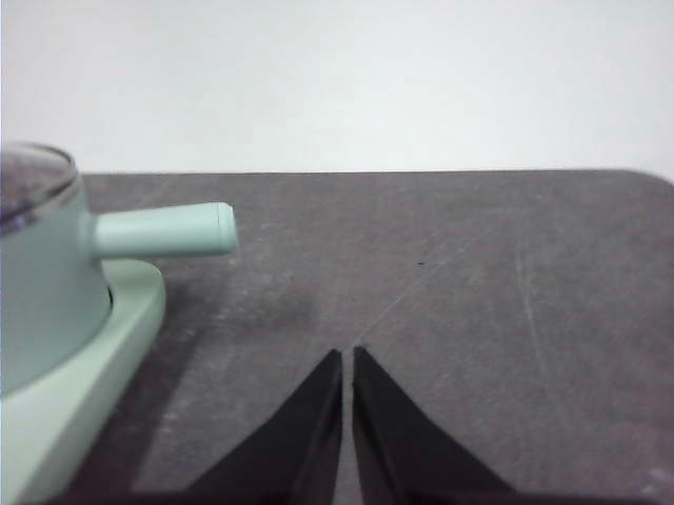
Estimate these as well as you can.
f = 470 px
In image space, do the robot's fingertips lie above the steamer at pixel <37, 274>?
no
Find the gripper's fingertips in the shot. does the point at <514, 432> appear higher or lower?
lower
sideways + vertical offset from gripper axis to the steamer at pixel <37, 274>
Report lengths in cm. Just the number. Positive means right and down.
-15.4, 2.4
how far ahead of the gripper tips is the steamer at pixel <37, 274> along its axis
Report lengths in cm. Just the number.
11.3
